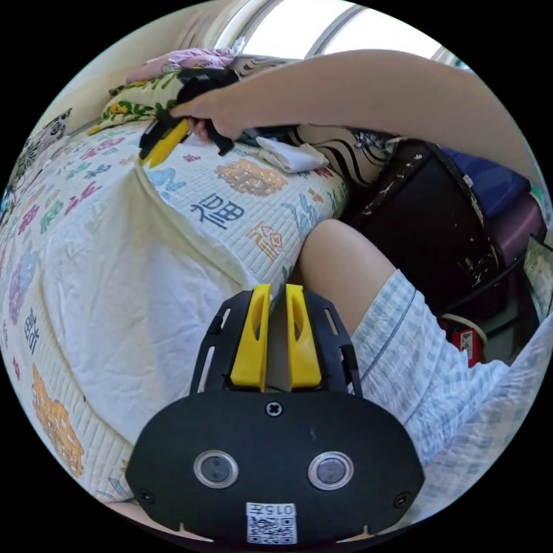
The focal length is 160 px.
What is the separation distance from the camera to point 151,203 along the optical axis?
0.240m

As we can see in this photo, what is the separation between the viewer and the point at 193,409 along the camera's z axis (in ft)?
0.139

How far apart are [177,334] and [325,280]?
0.832 ft

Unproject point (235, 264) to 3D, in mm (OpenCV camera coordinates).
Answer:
(-68, -27, 253)

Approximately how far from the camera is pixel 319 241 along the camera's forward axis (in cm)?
33.4

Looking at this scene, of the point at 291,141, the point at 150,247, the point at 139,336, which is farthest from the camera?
the point at 291,141

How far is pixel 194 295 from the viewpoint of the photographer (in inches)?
8.30

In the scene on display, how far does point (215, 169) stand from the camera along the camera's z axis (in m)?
0.362

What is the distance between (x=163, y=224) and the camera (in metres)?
0.233

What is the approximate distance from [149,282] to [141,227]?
11.7cm

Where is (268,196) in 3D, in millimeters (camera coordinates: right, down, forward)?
(-23, -215, 376)

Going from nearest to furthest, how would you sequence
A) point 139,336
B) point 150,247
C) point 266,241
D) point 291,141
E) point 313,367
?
point 313,367, point 139,336, point 150,247, point 266,241, point 291,141

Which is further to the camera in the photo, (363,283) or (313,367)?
(363,283)

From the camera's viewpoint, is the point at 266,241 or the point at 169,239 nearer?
the point at 169,239

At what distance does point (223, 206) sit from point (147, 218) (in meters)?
0.154

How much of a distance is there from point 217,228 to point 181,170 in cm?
24.7

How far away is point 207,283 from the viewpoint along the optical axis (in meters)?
0.225

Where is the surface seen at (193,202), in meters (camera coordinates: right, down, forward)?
(-0.173, -0.162, 0.280)

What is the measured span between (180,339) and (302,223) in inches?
13.75

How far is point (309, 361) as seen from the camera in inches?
2.68

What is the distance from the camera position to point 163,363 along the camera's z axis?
158mm

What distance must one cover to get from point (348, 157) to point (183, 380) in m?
0.963

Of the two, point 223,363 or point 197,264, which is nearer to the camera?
point 223,363
